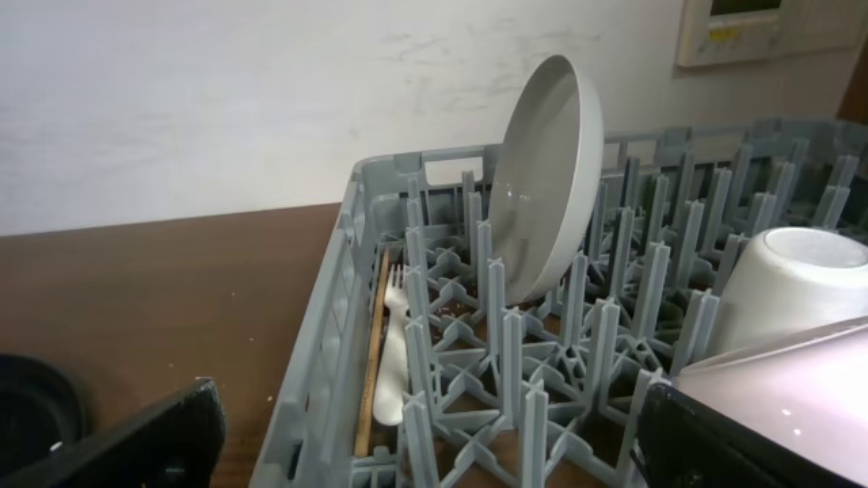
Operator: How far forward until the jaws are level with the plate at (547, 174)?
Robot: About 273 mm along the axis.
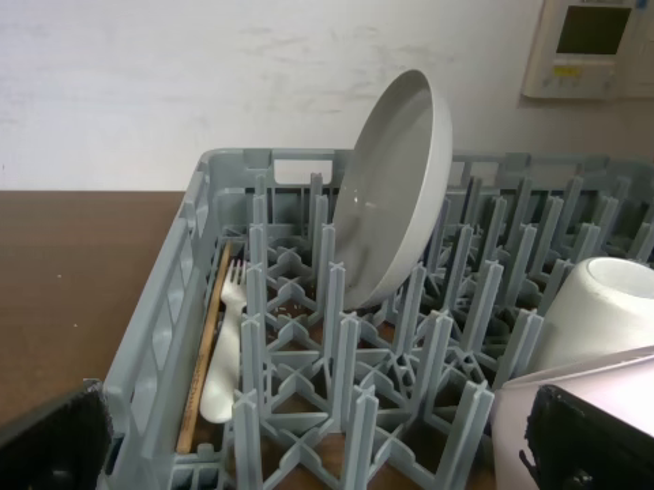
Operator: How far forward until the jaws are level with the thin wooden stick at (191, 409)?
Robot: About 132 mm along the axis.
